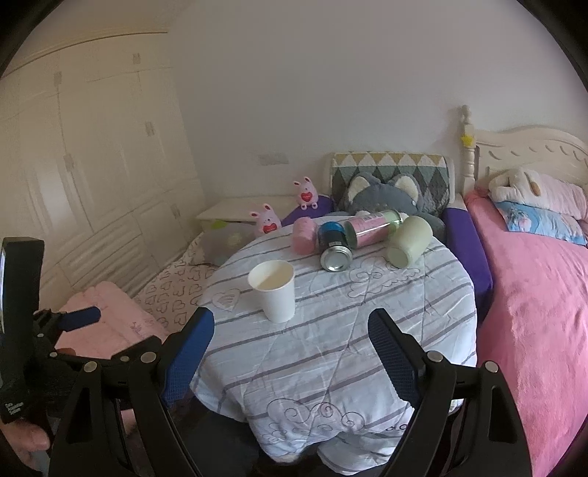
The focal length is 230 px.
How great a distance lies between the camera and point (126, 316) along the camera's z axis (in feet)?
2.591

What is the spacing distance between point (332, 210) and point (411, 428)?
1.226 meters

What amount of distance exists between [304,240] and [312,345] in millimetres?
253

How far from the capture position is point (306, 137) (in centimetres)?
138.2

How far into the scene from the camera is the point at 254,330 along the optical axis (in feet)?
1.184

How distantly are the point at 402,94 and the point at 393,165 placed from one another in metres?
0.451

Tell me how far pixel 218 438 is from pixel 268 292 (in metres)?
0.358

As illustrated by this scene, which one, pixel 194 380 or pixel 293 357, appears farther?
pixel 194 380

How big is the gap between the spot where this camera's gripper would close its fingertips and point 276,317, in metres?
0.242

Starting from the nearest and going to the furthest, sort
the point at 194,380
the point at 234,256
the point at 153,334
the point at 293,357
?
the point at 293,357 < the point at 194,380 < the point at 234,256 < the point at 153,334

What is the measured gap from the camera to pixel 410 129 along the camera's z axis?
3.334 ft

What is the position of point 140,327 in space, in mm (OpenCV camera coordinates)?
(-610, 307, 744)

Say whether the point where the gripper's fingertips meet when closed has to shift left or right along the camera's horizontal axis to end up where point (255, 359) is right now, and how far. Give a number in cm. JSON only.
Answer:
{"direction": "left", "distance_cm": 5.2}

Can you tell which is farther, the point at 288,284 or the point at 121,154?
the point at 121,154

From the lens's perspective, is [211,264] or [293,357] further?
[211,264]

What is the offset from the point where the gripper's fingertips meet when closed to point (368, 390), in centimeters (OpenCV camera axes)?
(9.6, 13.6, 10.3)

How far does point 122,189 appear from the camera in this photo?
1439 mm

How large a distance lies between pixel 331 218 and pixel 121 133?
185.3 centimetres

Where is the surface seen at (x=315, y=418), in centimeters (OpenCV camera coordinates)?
(3.2, 20.8, 22.6)

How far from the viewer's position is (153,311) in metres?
1.111

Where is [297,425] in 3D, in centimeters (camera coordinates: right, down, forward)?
(1.0, 22.8, 23.4)

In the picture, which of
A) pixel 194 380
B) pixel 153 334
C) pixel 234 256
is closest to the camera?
pixel 194 380

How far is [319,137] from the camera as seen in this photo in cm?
134.1

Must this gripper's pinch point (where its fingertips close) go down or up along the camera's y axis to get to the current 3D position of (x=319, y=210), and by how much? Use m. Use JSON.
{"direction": "up", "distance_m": 0.249}

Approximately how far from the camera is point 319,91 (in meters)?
1.156

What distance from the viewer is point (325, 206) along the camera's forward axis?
46.51 inches

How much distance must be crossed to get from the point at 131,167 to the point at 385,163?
6.210ft
